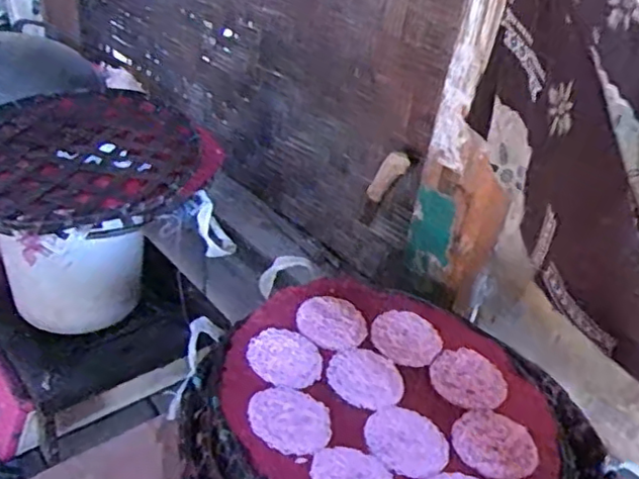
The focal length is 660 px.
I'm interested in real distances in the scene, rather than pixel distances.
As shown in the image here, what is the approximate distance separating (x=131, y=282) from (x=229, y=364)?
39.1 centimetres

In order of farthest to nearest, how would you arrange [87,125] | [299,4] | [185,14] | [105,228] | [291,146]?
1. [185,14]
2. [291,146]
3. [299,4]
4. [87,125]
5. [105,228]

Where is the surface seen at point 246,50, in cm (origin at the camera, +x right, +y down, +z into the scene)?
(-14.8, -38.2, 131.9)

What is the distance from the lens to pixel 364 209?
3.955ft

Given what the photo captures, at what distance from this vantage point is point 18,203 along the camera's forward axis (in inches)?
31.27

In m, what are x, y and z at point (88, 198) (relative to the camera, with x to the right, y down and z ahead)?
(-0.294, -0.052, 0.820)

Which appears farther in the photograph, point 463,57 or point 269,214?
point 269,214

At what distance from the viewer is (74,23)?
2.006 meters

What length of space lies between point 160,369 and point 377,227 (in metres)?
0.455

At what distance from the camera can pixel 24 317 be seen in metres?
0.963

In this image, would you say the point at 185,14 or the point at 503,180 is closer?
the point at 503,180

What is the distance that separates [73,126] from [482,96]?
1.946 feet

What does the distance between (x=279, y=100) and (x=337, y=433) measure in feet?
2.792

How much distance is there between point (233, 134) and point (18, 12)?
4.677 feet

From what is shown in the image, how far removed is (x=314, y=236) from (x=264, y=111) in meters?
0.287

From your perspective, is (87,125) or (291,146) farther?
(291,146)

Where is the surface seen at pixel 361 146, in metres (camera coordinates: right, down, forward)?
(0.072, -0.162, 1.147)

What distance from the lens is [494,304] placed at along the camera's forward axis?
3.193 feet

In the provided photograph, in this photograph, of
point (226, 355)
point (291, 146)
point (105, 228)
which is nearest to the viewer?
point (226, 355)

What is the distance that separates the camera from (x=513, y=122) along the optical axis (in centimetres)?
72.6

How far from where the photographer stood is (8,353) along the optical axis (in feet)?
3.109

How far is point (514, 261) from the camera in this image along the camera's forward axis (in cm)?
90.4

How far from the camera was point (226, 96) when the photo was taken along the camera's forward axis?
1415mm
